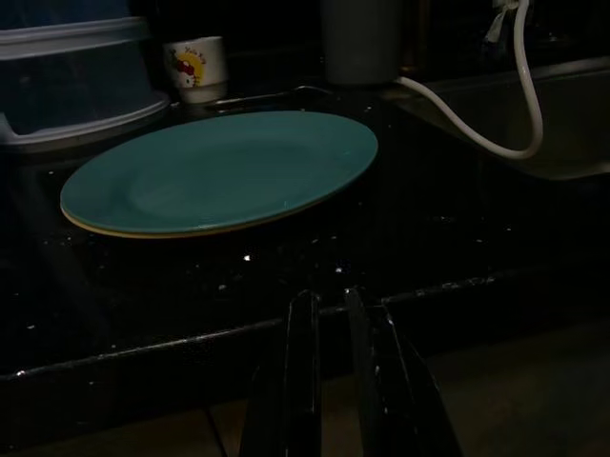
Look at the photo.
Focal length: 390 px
> please estimate depth for the plate seen at (224, 171)
A rough figure will do.
30 cm
> please estimate depth for point (9, 252)
A rough figure will do.
23 cm
> please estimate depth for point (28, 394)
A rough figure will do.
16 cm
> please estimate depth for point (317, 89)
A rough figure will do.
53 cm
> please estimate depth for point (166, 46)
A rough figure will do.
53 cm
> please estimate depth for point (198, 229)
A rough figure will do.
20 cm
> Checking: how far is point (19, 138) from the plate seen at (224, 171)? A rough figure will do.
29 cm
> how far away is point (19, 138) from the camera in this shot
A rough figure will do.
42 cm
